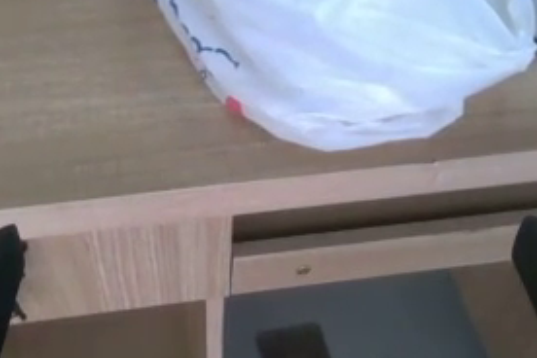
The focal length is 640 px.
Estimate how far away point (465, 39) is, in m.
0.328
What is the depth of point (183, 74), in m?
0.417
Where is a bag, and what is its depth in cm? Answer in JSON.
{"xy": [351, 12], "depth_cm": 31.5}
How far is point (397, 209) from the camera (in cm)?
47.6
